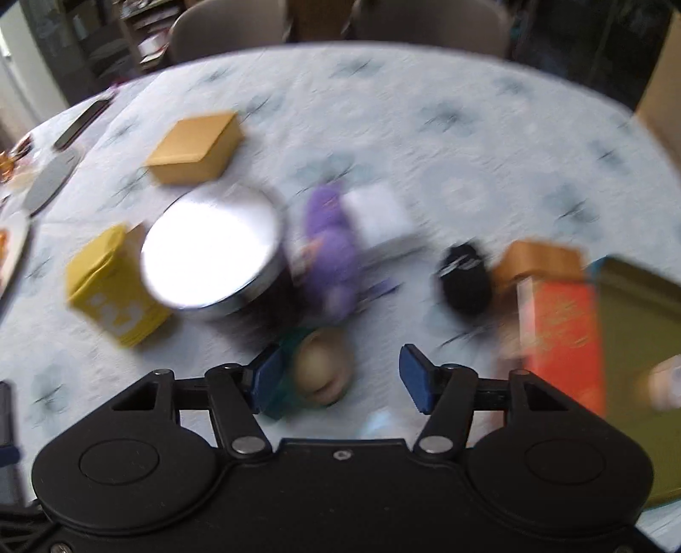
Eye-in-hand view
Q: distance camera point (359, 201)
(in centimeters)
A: 25cm.
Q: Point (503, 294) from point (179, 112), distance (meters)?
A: 0.49m.
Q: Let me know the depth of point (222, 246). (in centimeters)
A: 15cm.
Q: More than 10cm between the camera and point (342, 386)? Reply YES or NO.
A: YES.
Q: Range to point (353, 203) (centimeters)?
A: 24cm.
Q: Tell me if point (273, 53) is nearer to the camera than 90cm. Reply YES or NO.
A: YES.
